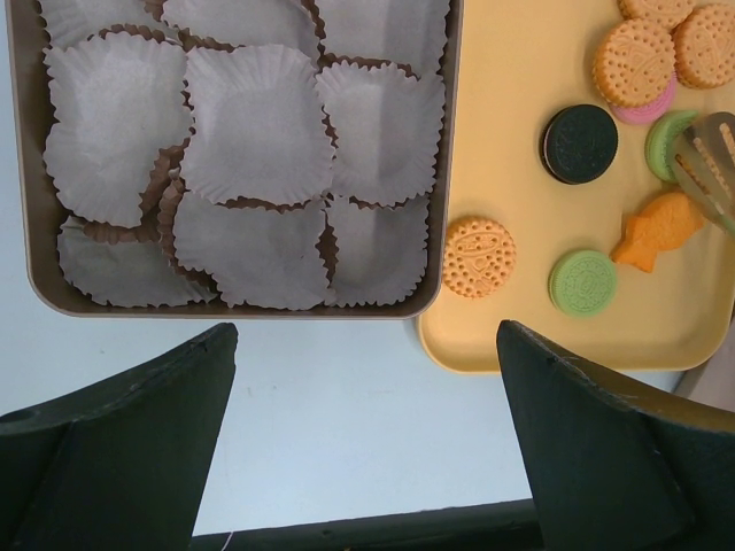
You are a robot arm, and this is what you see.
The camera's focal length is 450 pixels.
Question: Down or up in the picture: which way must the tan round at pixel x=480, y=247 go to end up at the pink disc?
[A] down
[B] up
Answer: B

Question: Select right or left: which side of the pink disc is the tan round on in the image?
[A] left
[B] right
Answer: A

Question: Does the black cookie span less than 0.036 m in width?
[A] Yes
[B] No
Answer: B

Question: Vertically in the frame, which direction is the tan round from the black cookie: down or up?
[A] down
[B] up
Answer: A

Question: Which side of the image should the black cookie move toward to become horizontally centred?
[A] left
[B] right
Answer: A

